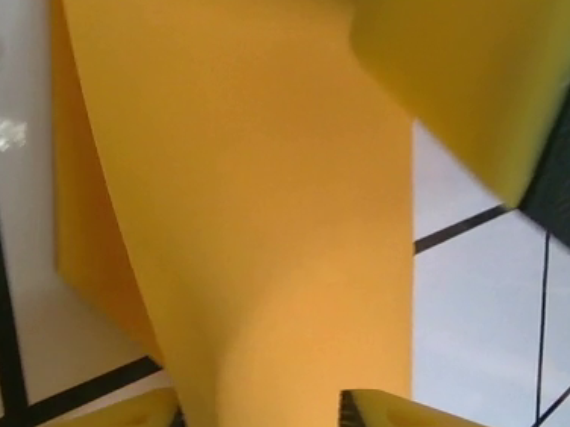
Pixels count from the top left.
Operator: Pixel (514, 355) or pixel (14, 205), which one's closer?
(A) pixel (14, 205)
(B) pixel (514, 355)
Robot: A
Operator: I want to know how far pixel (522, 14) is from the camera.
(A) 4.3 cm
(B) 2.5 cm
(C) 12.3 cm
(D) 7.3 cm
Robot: D
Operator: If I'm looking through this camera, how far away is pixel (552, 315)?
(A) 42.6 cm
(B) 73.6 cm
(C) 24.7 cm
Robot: C
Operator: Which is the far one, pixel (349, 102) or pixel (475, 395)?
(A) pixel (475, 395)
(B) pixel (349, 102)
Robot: A
